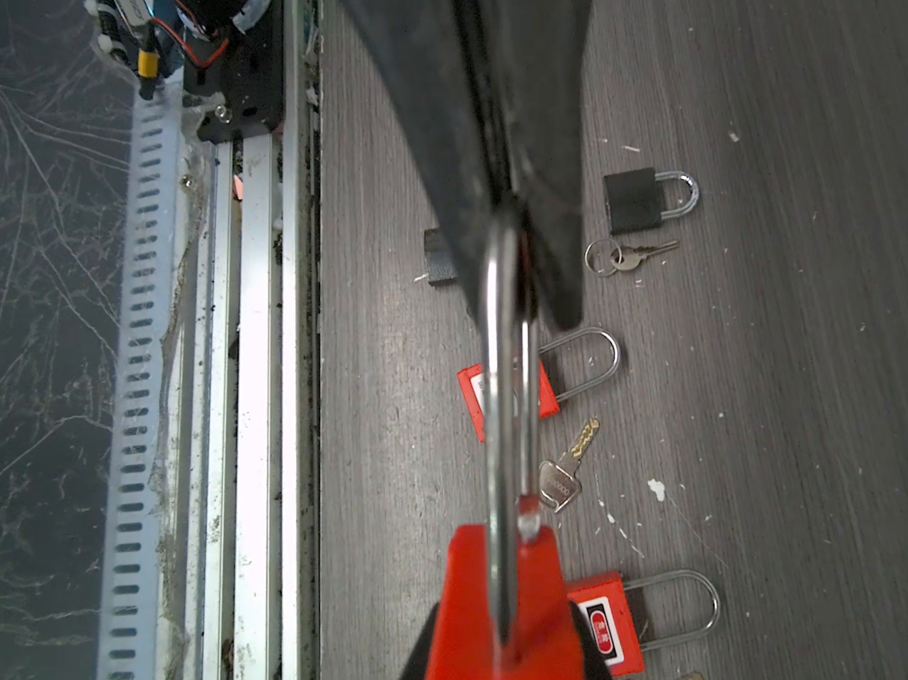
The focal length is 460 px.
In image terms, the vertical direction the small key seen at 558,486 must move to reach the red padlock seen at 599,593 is down.
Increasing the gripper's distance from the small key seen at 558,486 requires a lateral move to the left.
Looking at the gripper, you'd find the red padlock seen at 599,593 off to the right in this shot.
